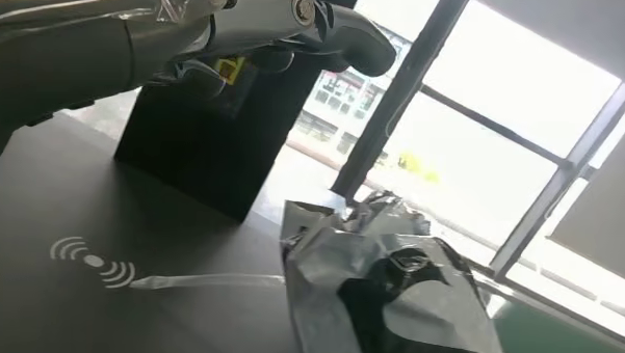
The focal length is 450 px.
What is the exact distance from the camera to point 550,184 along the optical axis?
381.5cm

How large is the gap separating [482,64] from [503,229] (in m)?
1.419

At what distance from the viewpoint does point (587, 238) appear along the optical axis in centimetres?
368.5

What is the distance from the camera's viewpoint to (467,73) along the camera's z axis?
11.535 feet

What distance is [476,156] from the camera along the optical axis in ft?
12.300

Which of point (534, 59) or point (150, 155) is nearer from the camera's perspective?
point (150, 155)

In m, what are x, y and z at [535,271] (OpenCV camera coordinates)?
(1.903, 0.818, 3.983)

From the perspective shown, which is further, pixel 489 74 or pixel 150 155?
pixel 489 74

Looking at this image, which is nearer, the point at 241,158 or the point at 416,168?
the point at 241,158

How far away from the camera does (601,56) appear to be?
330.7 cm

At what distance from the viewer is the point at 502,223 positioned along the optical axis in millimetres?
3920

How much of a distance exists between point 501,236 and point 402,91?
158.7 centimetres

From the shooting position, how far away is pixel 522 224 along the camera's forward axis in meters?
3.887

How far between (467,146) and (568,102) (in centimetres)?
82.5

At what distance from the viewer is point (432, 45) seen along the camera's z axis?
129.48 inches

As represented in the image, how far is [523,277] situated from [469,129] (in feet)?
4.630

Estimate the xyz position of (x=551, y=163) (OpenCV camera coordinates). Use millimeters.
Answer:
(1940, -107, 3781)

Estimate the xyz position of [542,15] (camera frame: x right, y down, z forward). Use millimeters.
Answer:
(1602, -1134, 3231)

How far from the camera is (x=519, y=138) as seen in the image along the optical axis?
3.679 meters

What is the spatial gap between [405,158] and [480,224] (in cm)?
89.6

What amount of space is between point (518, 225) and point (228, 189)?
153.50 inches
